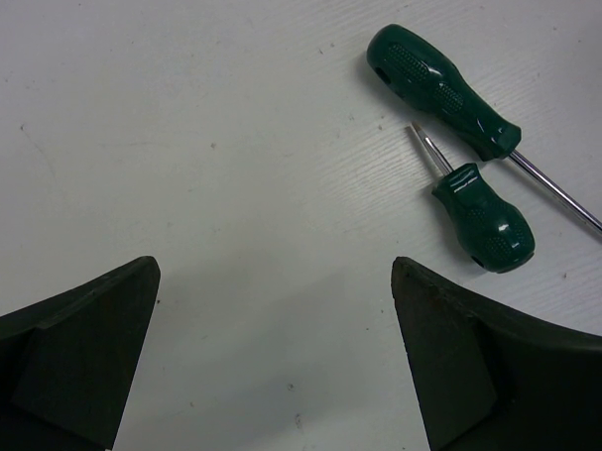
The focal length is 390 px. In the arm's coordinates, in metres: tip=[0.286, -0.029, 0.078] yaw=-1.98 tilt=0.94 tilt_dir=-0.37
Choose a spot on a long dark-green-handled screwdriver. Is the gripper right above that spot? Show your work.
Long dark-green-handled screwdriver: pixel (414, 68)
Going straight down, the gripper lands at: (286, 258)
Gap right in the picture: about 0.069 m
Gap up in the picture: about 0.100 m
Picture right, in the arm's axes = (cos(yaw), sin(yaw)) = (cos(-1.98), sin(-1.98)) = (-0.398, -0.917)
Picture up, in the arm's axes = (-sin(yaw), cos(yaw)) = (0.917, -0.398)
Move = gap right * picture right + gap up * picture up = 0.069 * (-0.398, -0.917) + 0.100 * (0.917, -0.398) = (0.064, -0.103) m
Goal = tip + move = (0.286, -0.029) + (0.064, -0.103) = (0.350, -0.132) m
Distance to move = sqrt(0.064^2 + (-0.103)^2) = 0.121 m
Lined up (within 0.02 m)? 0.121 >= 0.02, so no
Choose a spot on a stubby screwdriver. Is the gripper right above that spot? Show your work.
Stubby screwdriver: pixel (495, 235)
Going straight down, the gripper lands at: (286, 258)
Gap right in the picture: about 0.108 m
Gap up in the picture: about 0.012 m
Picture right, in the arm's axes = (cos(yaw), sin(yaw)) = (cos(-1.98), sin(-1.98)) = (-0.398, -0.917)
Picture up, in the arm's axes = (-sin(yaw), cos(yaw)) = (0.917, -0.398)
Move = gap right * picture right + gap up * picture up = 0.108 * (-0.398, -0.917) + 0.012 * (0.917, -0.398) = (-0.032, -0.104) m
Goal = tip + move = (0.286, -0.029) + (-0.032, -0.104) = (0.254, -0.133) m
Distance to move = sqrt((-0.032)^2 + (-0.104)^2) = 0.109 m
Lined up (within 0.02 m)? 0.109 >= 0.02, so no
